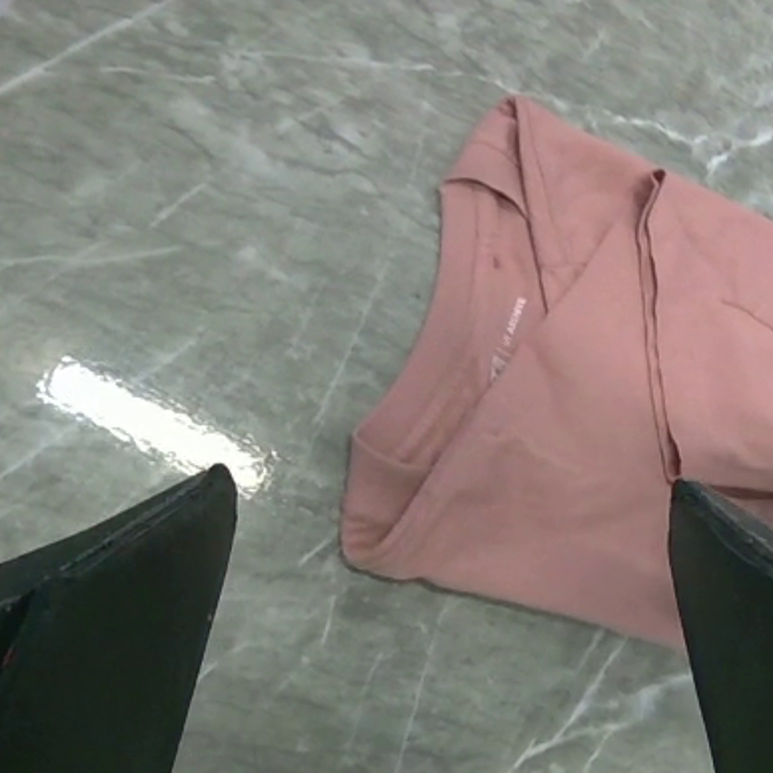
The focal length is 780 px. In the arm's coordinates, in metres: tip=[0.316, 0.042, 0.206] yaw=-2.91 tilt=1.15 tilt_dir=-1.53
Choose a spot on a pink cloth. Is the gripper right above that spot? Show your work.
Pink cloth: pixel (632, 334)
Where the gripper would land: (286, 541)
Error right in the picture: about 0.161 m
Error up in the picture: about 0.107 m
Picture right, in the arm's axes = (cos(yaw), sin(yaw)) = (cos(-2.91), sin(-2.91)) = (-0.973, -0.230)
Picture up, in the arm's axes = (-sin(yaw), cos(yaw)) = (0.230, -0.973)
Move = error right * picture right + error up * picture up = 0.161 * (-0.973, -0.230) + 0.107 * (0.230, -0.973) = (-0.132, -0.141) m
Target = tip + move = (0.316, 0.042) + (-0.132, -0.141) = (0.184, -0.099) m
Distance to move = sqrt((-0.132)^2 + (-0.141)^2) = 0.193 m
Lined up (within 0.02 m)? 0.193 >= 0.02, so no
